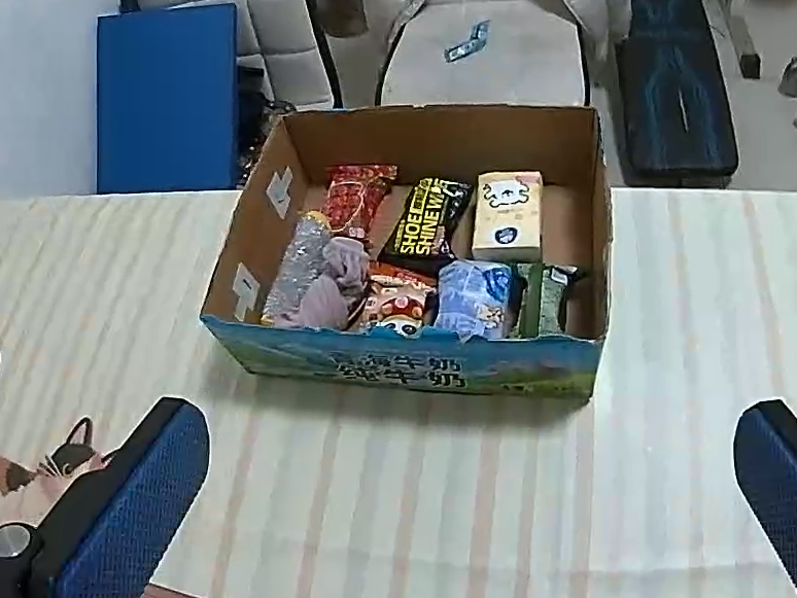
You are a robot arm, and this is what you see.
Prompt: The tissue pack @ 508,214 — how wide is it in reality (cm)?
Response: 6

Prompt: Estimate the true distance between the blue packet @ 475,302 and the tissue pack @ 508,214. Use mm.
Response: 96

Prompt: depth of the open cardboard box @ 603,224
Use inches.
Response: 21

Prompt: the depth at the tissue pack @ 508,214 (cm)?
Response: 59

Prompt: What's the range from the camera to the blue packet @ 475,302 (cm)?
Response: 54

